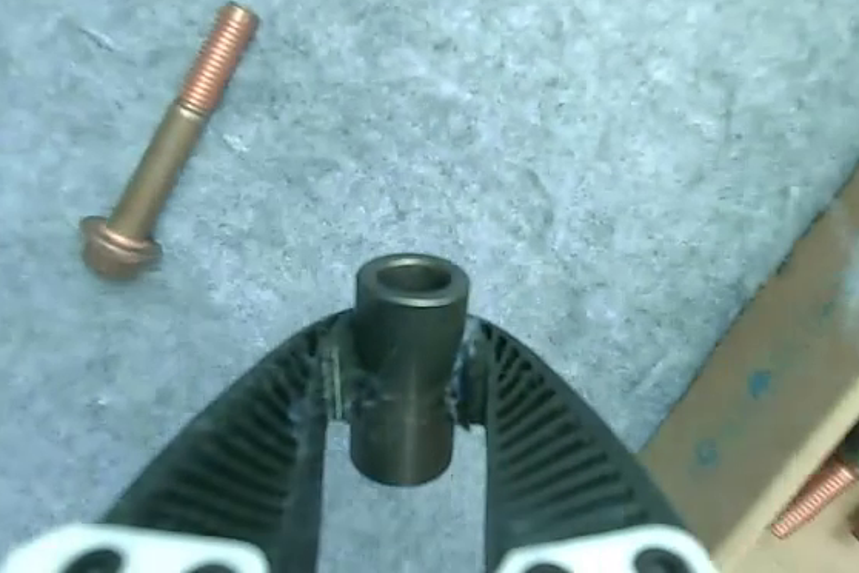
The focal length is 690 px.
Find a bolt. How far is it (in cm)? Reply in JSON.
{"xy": [170, 142], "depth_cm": 17.2}
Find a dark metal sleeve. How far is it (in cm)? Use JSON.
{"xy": [408, 373], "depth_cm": 11.3}
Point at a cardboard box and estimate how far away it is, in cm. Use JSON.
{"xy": [812, 405], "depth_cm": 15.1}
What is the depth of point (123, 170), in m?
0.182
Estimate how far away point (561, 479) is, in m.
0.088
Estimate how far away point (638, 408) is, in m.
0.199
